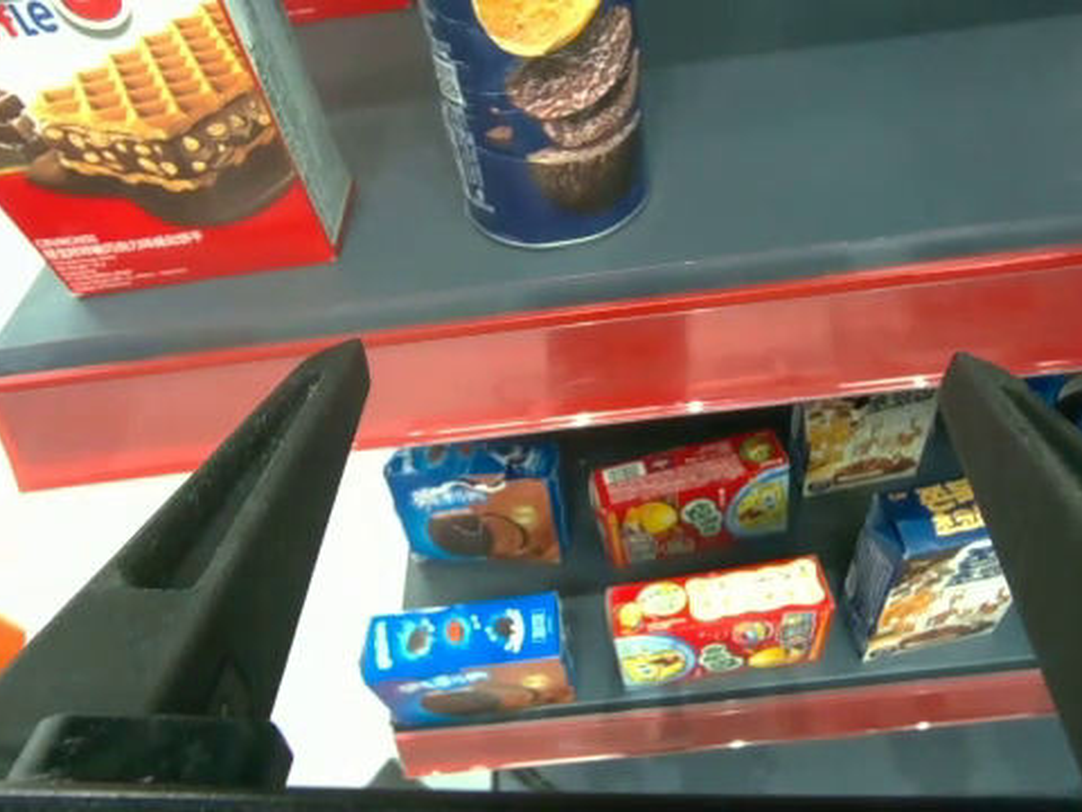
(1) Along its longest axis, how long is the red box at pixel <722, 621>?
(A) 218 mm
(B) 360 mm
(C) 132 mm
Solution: C
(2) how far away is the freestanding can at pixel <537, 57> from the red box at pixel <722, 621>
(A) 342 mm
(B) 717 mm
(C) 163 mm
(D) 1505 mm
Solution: A
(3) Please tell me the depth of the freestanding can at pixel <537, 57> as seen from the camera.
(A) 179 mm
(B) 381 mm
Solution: A
